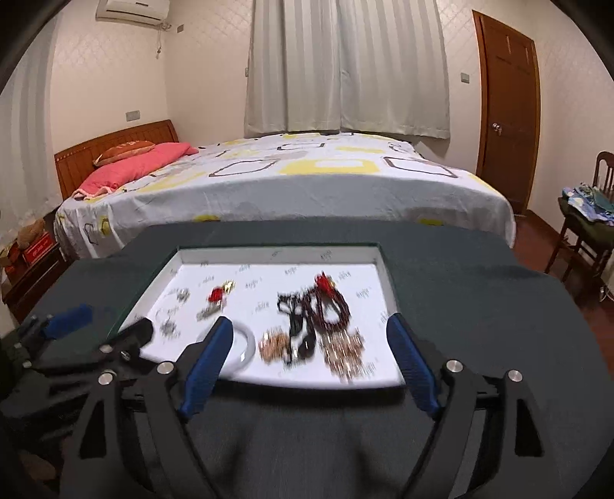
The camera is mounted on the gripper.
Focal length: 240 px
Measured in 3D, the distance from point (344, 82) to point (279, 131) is 26.4 inches.
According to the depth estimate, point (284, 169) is 24.1 inches from the camera.
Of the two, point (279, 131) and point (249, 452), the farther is point (279, 131).
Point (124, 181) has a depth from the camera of 36.0 inches.
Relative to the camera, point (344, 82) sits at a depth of 56.2 inches.
